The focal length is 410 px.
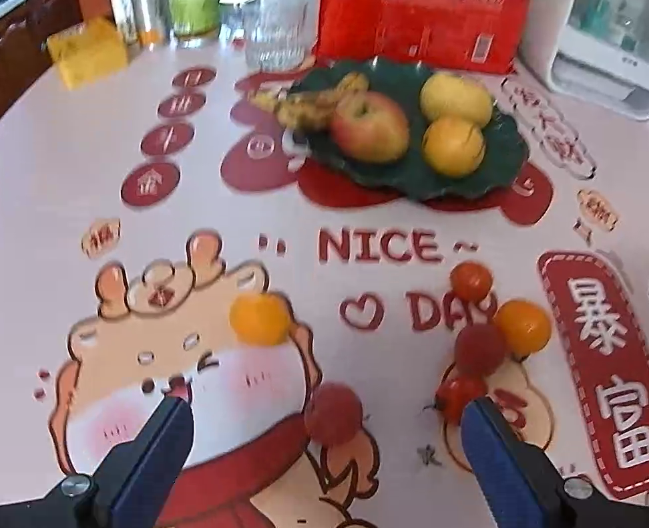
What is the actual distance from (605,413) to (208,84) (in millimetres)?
511

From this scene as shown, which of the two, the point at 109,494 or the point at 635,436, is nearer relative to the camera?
the point at 109,494

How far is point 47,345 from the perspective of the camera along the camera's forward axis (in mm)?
237

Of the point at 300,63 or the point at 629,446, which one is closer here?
the point at 629,446

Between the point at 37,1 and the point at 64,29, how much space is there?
0.838 ft

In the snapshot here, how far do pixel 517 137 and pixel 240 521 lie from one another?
0.41 m

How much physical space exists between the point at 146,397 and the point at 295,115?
0.24 metres

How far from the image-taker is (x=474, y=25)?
1.452 feet

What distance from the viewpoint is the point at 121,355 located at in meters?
0.24

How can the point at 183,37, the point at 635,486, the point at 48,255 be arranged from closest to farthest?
the point at 635,486, the point at 48,255, the point at 183,37

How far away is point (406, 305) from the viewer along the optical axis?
273 mm

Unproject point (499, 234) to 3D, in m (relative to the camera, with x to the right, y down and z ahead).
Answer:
(0.145, -0.026, 0.319)

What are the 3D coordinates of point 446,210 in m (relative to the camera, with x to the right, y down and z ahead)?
(0.101, -0.046, 0.331)

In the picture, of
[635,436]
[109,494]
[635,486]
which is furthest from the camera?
[635,436]

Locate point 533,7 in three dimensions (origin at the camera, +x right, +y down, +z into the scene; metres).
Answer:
(0.312, -0.394, 0.472)

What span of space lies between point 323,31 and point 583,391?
1.561 ft

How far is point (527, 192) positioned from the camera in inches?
14.07

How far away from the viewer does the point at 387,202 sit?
332 mm

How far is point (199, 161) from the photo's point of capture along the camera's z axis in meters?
0.35

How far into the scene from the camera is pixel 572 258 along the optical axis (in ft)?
1.02

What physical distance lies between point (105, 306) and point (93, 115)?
0.28 meters

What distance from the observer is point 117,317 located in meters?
0.25

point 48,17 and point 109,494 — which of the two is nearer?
point 109,494
